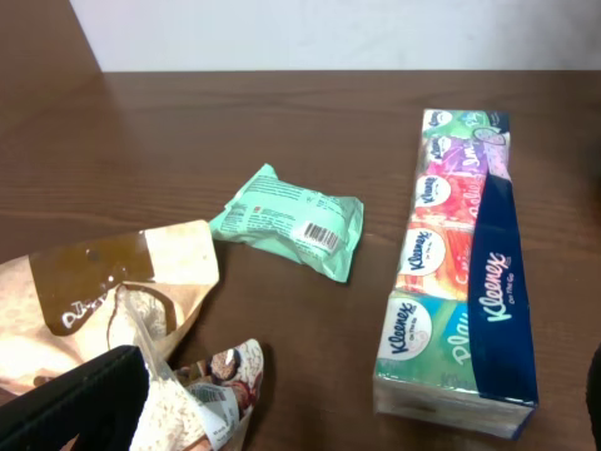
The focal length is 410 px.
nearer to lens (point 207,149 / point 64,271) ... Point 64,271
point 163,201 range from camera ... 411 mm
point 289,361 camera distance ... 257 mm
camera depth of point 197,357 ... 269 mm
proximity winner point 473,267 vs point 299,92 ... Point 473,267
